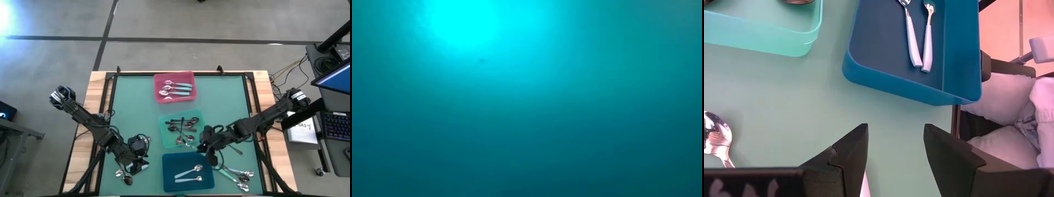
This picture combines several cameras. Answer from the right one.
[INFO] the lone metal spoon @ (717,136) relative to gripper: 162 millimetres left, then 32 millimetres down, then 45 millimetres forward
